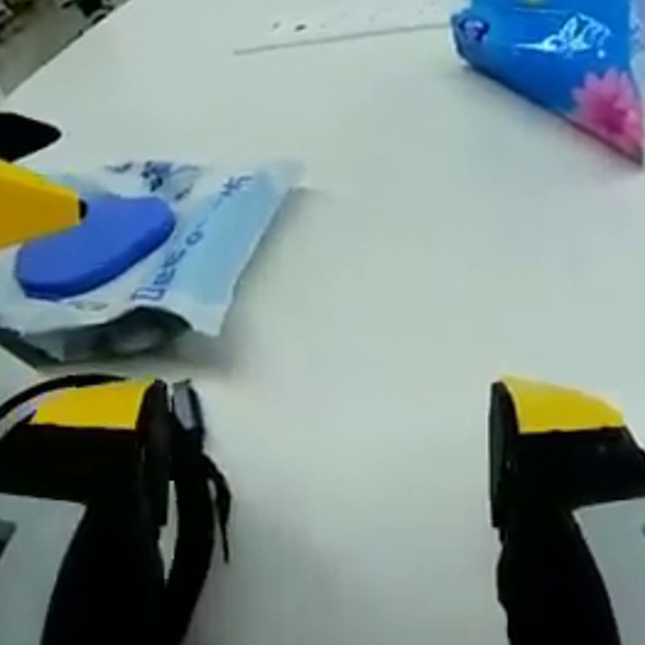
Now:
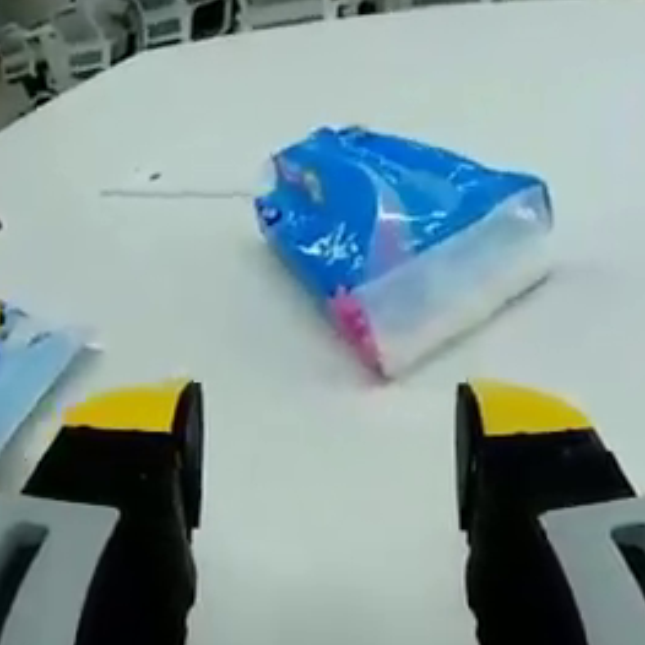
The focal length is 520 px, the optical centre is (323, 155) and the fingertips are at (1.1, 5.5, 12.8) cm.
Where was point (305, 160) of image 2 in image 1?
out of view
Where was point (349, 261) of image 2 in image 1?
[592, 50]
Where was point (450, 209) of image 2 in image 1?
out of view
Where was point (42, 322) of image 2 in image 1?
[228, 169]
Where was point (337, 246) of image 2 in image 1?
[573, 39]
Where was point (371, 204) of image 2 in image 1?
out of view
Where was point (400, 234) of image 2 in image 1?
out of view
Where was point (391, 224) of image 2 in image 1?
[644, 2]
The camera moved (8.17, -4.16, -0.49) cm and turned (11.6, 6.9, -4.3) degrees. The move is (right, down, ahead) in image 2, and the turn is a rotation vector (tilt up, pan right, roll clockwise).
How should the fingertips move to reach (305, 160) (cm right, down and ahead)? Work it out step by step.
Same point in image 1: out of view, so can't triangulate
Depth by eye ≈ 27.1 cm
Right of the camera = (x - centre x) · depth / focal length = (305 - 323) · 27.1 / 520 = -0.9 cm
Down from the camera = (y - centre y) · depth / focal length = (160 - 155) · 27.1 / 520 = 0.3 cm
Offset = (right, down, depth) - fingertips = (-0.9, 0.3, 27.1) - (1.1, 5.5, 12.8) = (-2.0, -5.2, 14.3) cm
Between the fingers? no
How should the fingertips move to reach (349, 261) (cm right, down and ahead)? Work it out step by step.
Same point in image 1: (592, 50)
Lens distortion: too large to triangulate
Depth by eye ≈ 21.8 cm
Right of the camera = (x - centre x) · depth / focal length = (349 - 323) · 21.8 / 520 = 1.1 cm
Down from the camera = (y - centre y) · depth / focal length = (261 - 155) · 21.8 / 520 = 4.4 cm
Offset = (right, down, depth) - fingertips = (1.1, 4.4, 21.8) - (1.1, 5.5, 12.8) = (0.0, -1.1, 9.0) cm
Between the fingers? no
